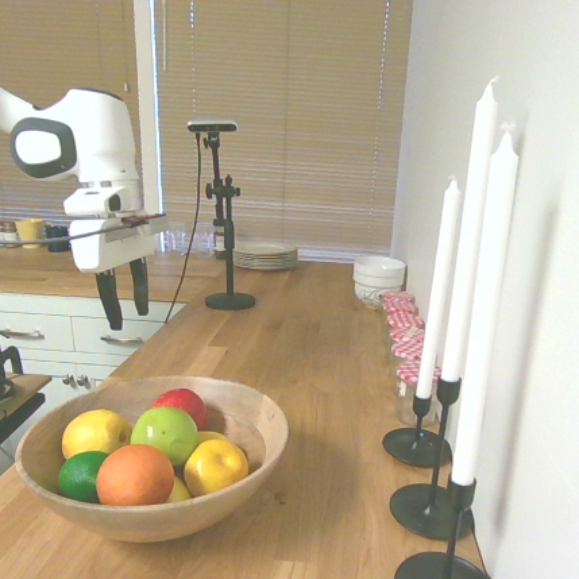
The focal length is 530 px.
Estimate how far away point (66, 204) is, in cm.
74.3
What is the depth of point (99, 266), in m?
0.750
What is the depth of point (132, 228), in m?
0.850
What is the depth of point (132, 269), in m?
0.889
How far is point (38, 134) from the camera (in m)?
0.749
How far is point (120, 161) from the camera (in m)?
0.778
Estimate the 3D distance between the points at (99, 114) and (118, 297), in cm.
26.4
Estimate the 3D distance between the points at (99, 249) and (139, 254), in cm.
12.7
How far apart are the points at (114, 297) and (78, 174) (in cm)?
18.8
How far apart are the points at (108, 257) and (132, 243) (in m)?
0.080
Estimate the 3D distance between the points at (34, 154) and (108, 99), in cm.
13.3
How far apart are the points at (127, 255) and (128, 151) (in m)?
0.155
